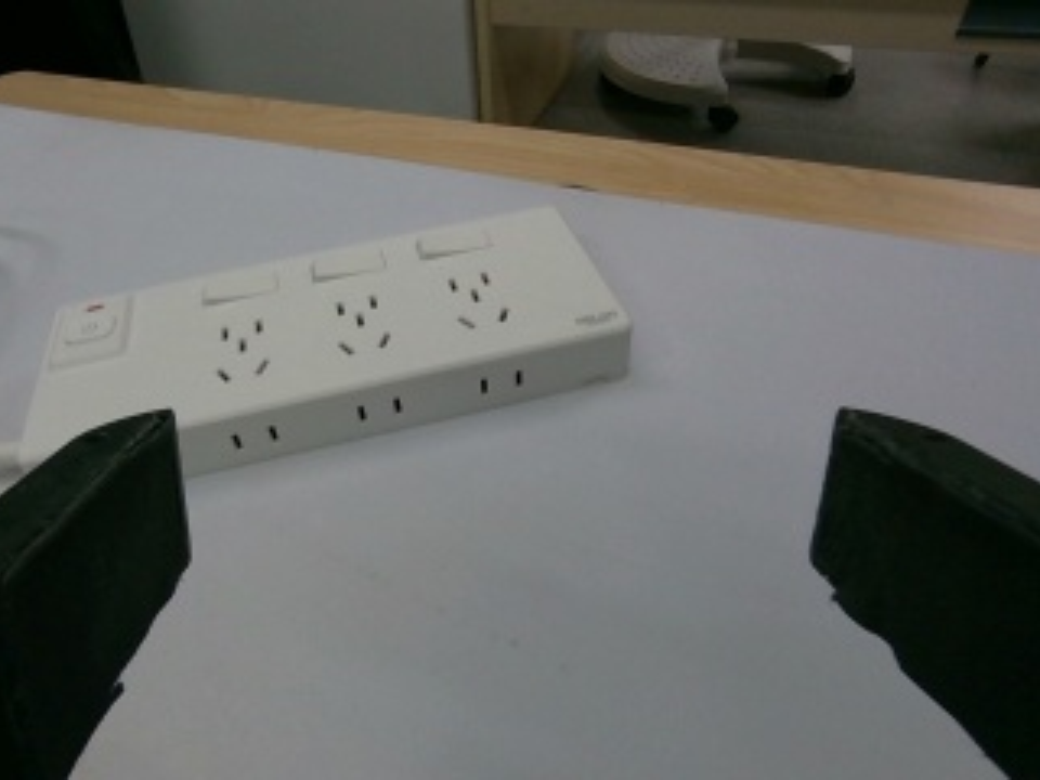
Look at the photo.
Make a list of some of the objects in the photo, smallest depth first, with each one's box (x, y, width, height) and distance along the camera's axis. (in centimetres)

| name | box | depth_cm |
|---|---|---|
| white power strip | [20, 208, 610, 266] | 25.1 |
| office chair base | [601, 32, 254, 101] | 166.1 |

